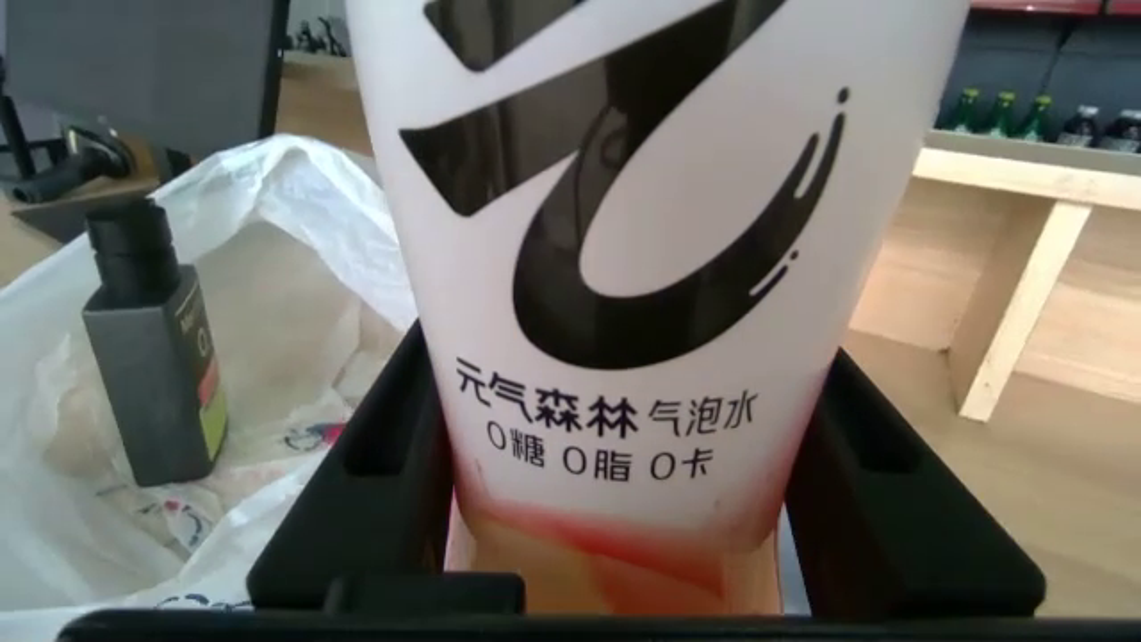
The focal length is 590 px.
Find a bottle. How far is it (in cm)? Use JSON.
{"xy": [145, 311], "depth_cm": 26.0}
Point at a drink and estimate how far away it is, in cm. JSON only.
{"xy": [639, 230], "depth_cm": 5.4}
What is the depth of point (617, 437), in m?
0.069
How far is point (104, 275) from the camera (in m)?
0.267
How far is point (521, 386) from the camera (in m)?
0.068
